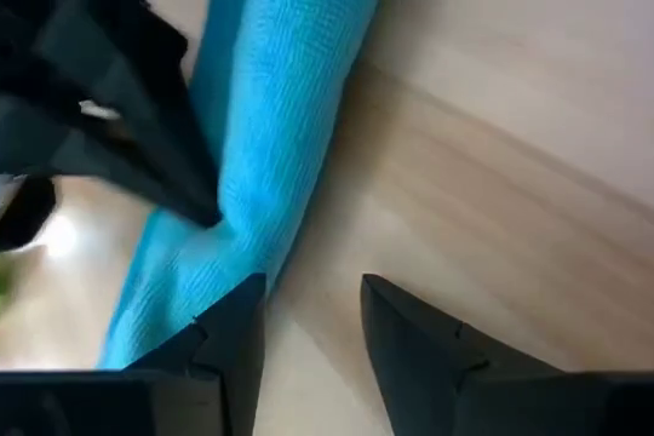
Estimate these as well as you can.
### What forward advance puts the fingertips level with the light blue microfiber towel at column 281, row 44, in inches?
0.7

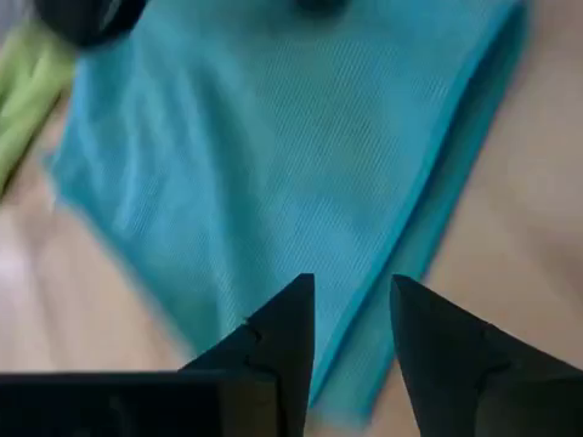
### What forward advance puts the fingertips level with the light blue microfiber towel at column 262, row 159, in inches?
3.8

